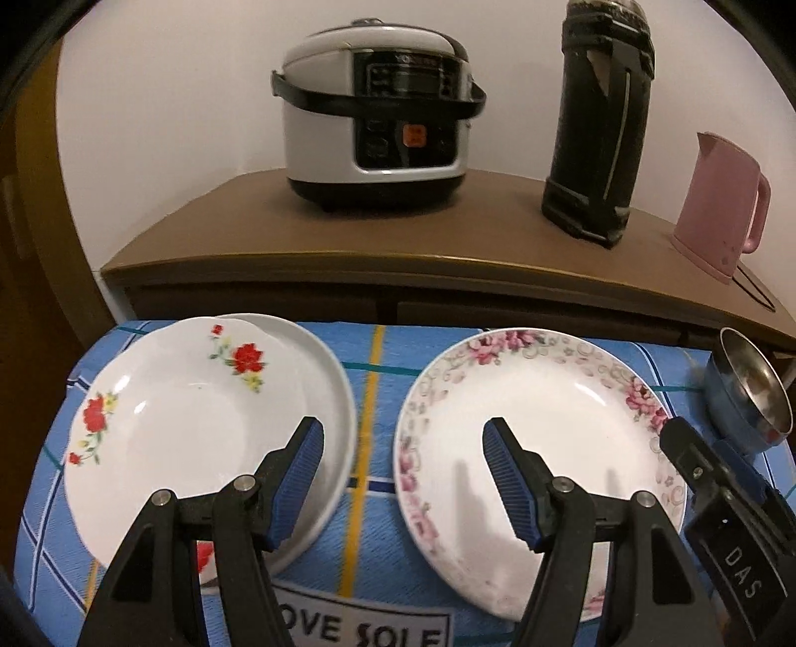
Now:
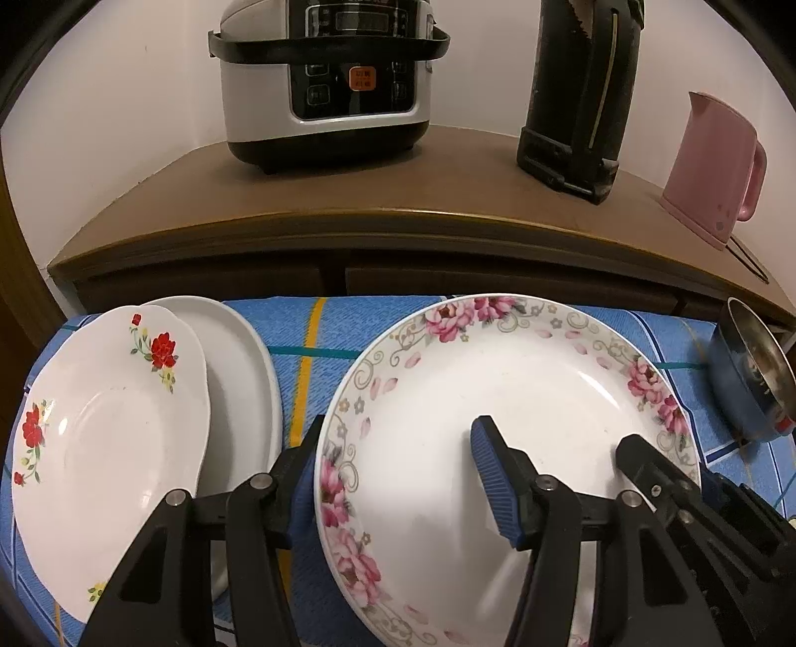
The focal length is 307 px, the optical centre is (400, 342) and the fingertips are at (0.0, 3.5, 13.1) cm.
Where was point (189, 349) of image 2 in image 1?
[277, 359]
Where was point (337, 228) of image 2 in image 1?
[395, 270]
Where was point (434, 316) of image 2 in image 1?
[475, 344]
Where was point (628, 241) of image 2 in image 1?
[636, 283]
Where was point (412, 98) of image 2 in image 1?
[454, 153]
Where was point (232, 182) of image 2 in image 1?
[291, 215]
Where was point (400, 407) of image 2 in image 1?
[450, 412]
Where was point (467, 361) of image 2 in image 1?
[499, 379]
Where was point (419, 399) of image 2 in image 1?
[464, 407]
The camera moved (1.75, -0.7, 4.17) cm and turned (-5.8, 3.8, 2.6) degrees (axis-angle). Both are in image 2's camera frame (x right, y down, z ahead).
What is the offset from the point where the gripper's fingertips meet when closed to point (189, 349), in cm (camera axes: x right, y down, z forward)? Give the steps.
Same point in image 1: (277, 359)
Lens distortion: too large to triangulate
Depth by eye ≈ 11.7 cm
Right of the camera ≈ -9.7 cm
Down from the camera ≈ 0.3 cm
From the fingertips = (right, down, depth) - fingertips = (-9.7, 0.3, 11.7) - (0.0, 3.5, 13.1) = (-9.7, -3.2, -1.4) cm
Between the fingers? no
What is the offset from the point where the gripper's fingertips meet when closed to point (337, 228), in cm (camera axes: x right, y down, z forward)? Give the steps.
Same point in image 1: (395, 270)
Lens distortion: too large to triangulate
Depth by eye ≈ 17.9 cm
Right of the camera ≈ -4.0 cm
Down from the camera ≈ -7.1 cm
From the fingertips = (right, down, depth) - fingertips = (-4.0, -7.1, 17.9) - (0.0, 3.5, 13.1) = (-4.0, -10.6, 4.8) cm
Between the fingers? no
